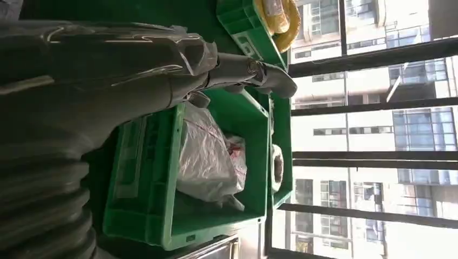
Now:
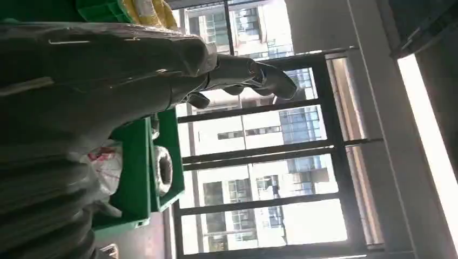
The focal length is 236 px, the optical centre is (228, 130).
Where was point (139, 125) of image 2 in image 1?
[261, 124]
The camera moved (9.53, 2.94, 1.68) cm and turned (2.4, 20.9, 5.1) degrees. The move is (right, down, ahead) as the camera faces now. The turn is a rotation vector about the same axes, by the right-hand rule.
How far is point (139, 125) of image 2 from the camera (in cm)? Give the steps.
In image 1: (261, 124)
Lens distortion: small
With the camera's turn undone = (261, 124) rotated by (-2.4, -20.9, -5.1) degrees = (174, 135)
Disparity in x = 174 - 139 = 35 px
Pixels from centre = 174 - 228 = -54 px
Depth = (focal length · move right - pixels from centre · move ahead) / disparity = (236 · 9.53 - (-54) · 1.68) / 35 = (2249.08 - (-90.72)) / 35 = 2339.8 / 35 = 66.9 cm
